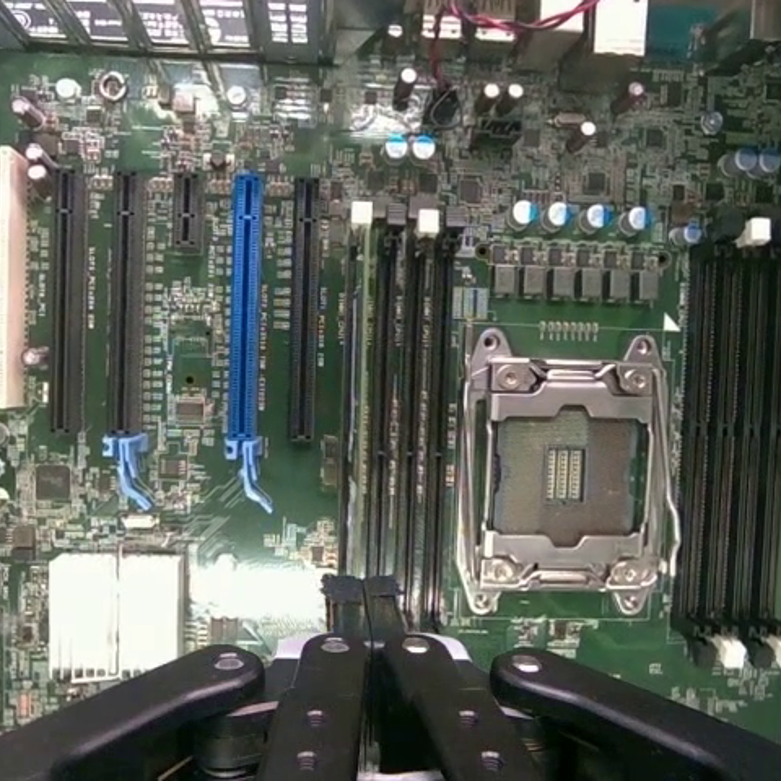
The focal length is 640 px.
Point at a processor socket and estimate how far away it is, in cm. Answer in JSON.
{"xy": [562, 479], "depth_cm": 23.2}
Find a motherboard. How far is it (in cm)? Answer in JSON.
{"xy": [277, 326], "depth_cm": 22.8}
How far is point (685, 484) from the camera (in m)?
0.232
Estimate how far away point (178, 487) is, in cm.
22.9
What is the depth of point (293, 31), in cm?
20.5
